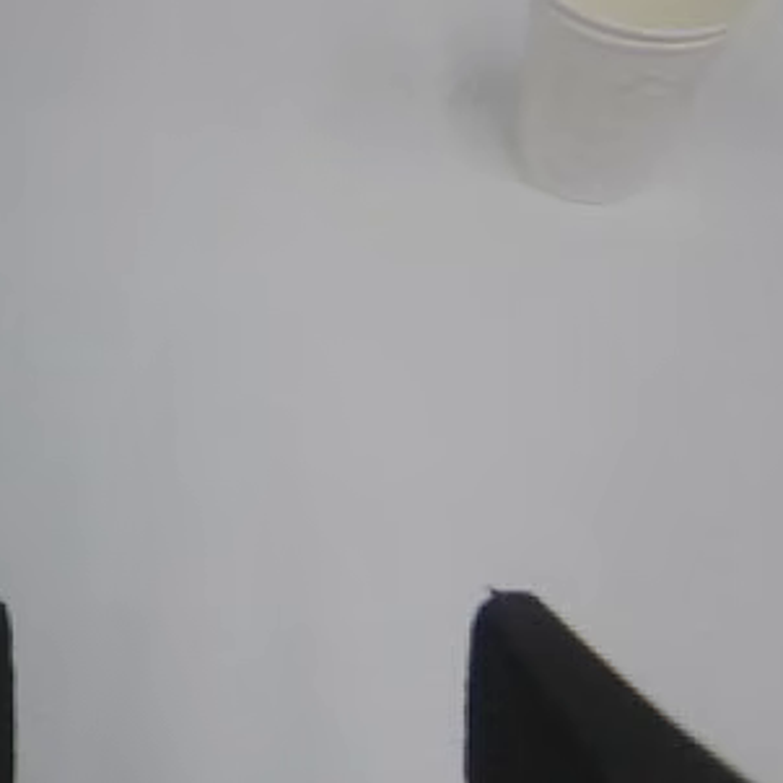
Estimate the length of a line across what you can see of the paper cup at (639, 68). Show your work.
Physical size ≈ 6.0 cm
Endpoints: (525, 58), (703, 74)
Size in pixels = sqrt((703 - 525)^2 + (74 - 58)^2) = 179 px
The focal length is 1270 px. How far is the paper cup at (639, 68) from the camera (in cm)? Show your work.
Depth = focal length * physical size / size in pixels = 1270 * 6.0 / 179 = 42.6 cm
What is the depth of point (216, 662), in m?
0.369
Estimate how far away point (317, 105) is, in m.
0.523
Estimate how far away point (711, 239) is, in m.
0.478
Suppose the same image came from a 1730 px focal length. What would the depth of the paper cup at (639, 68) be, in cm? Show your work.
Depth = focal length * physical size / size in pixels = 1730 * 6.0 / 179 = 58.0 cm
